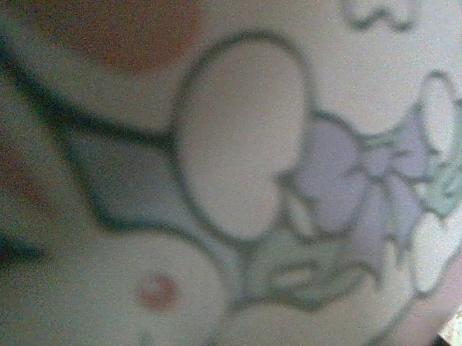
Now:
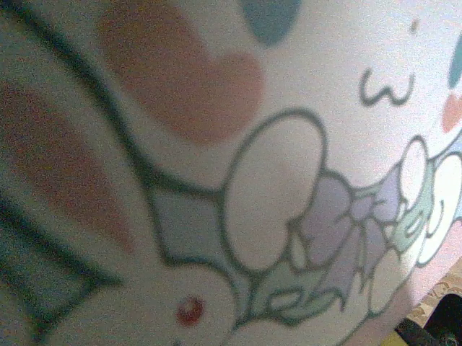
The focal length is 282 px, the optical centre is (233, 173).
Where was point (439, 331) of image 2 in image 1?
out of view
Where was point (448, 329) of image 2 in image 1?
out of view
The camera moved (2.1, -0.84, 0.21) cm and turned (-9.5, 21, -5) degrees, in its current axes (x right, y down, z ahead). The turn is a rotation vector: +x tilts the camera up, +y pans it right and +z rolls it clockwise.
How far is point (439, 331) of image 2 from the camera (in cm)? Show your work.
Same point in image 1: out of view, so can't triangulate
Depth by eye ~ 12.6 cm
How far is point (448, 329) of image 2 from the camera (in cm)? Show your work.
Same point in image 1: out of view, so can't triangulate
Depth by eye ~ 12.3 cm
